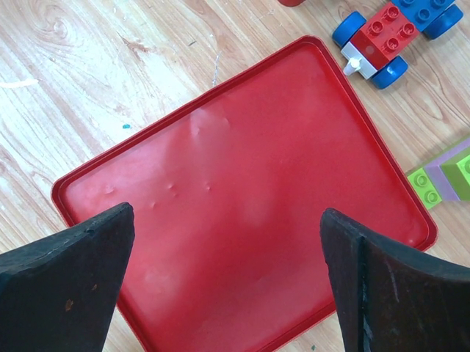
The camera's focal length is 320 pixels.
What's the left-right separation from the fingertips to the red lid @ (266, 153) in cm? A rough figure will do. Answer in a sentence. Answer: It's 3 cm right.
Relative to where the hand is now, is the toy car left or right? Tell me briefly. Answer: Confirmed: right.
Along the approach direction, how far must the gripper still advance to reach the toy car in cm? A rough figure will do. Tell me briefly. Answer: 13 cm in the pointing direction.
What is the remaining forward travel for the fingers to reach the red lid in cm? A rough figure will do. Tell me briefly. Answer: Around 10 cm forward.
